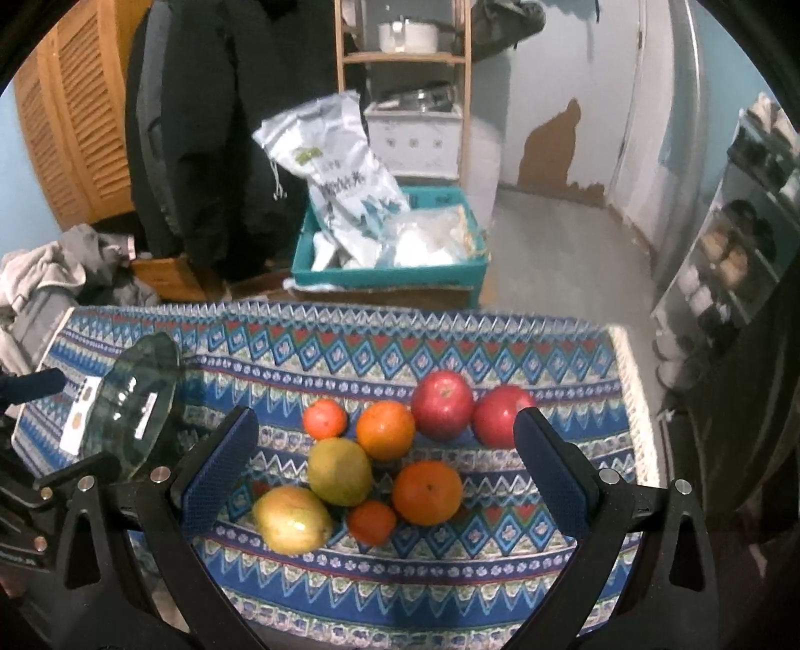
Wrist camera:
If the robot picked up the fruits and carried it over to the patterned cloth near column 350, row 345, would it move up or down in the image? Up
Does one of the fruits measure over 30 mm across? True or false? True
